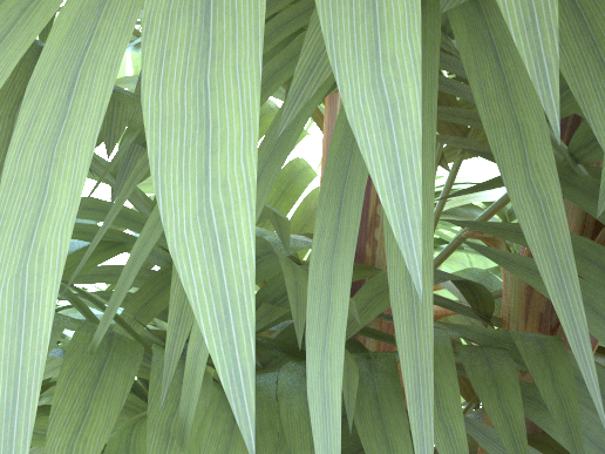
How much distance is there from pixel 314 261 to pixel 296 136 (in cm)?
3

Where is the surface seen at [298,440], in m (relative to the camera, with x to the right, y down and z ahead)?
(0.00, 0.05, 0.26)

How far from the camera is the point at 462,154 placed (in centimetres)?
45

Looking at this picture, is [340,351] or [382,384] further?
[382,384]

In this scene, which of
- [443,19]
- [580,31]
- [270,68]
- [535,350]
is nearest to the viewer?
[580,31]

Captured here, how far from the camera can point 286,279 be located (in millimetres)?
257

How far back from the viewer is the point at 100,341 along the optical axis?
227 mm

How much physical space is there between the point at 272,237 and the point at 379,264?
5 centimetres

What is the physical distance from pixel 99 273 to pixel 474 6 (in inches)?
7.5

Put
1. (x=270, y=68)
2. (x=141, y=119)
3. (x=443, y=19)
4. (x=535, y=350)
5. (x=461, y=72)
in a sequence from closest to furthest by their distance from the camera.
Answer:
(x=270, y=68), (x=141, y=119), (x=443, y=19), (x=535, y=350), (x=461, y=72)

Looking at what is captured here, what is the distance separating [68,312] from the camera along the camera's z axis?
472 millimetres

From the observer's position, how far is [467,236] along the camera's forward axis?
0.40 m

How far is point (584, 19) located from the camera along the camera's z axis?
199mm

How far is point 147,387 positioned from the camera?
1.23ft

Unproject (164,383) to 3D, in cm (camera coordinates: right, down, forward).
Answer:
(-3, 3, 22)

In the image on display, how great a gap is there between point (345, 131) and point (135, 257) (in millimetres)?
55

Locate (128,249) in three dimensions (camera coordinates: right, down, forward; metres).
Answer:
(-0.06, 0.01, 0.34)

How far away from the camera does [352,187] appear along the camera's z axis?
0.68 feet

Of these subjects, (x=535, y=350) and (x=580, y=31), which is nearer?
(x=580, y=31)

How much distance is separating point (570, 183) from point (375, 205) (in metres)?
0.07

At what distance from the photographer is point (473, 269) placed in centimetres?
57

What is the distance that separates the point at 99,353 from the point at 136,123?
0.06 metres

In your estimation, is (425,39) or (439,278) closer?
(425,39)
